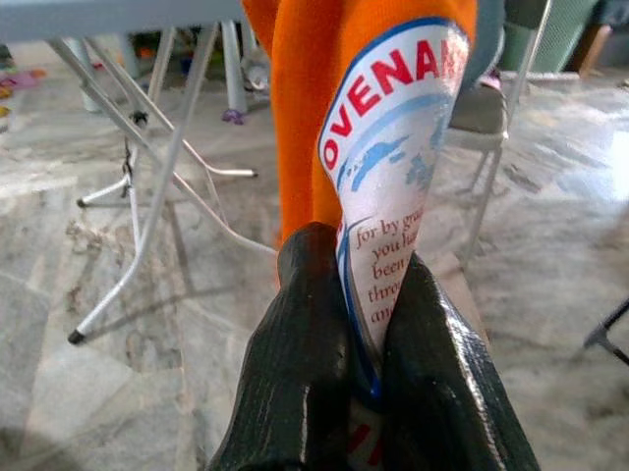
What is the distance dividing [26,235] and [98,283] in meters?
0.330

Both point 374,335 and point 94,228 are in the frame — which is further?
point 94,228

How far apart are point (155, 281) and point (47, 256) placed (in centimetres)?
33.4

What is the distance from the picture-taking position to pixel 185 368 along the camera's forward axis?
896 mm

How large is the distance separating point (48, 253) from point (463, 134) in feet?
3.778

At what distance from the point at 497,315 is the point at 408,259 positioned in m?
1.089

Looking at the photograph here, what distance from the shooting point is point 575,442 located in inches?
31.87

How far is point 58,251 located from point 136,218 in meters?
0.276

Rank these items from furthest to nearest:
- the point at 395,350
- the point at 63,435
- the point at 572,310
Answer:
the point at 572,310, the point at 63,435, the point at 395,350

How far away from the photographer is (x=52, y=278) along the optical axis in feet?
3.506

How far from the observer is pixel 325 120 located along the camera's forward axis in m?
0.066

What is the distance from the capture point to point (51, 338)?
3.081 ft

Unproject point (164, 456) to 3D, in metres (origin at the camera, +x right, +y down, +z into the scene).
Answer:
(-0.288, 0.434, 0.772)

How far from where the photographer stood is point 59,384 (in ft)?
2.834

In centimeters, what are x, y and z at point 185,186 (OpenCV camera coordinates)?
(-29.4, -10.4, 91.6)

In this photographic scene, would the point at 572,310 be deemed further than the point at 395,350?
Yes

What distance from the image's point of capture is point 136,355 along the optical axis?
0.915 m

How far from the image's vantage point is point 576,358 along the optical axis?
0.940m

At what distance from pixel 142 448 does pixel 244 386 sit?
89.1 centimetres

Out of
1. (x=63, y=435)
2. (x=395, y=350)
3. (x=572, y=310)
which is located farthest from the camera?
(x=572, y=310)

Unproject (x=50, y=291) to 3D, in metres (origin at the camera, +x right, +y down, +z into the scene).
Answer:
(-0.682, 0.155, 1.036)

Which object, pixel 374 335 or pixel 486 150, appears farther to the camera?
pixel 486 150

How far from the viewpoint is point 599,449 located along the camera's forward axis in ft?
2.634
